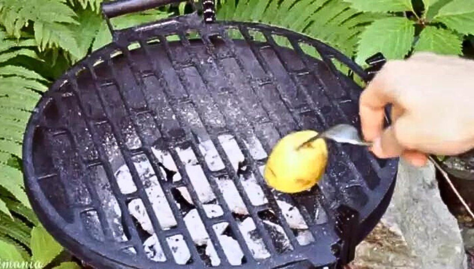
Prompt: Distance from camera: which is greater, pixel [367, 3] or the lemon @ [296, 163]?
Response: The more distant is pixel [367, 3].

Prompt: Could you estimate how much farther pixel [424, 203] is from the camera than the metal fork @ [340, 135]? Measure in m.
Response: 0.44 meters farther.

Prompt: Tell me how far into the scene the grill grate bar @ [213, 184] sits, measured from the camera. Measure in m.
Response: Roughly 1.33 meters.

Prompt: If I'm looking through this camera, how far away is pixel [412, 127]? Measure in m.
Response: It's about 1.06 meters away.

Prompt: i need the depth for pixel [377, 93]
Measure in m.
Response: About 1.10 meters.

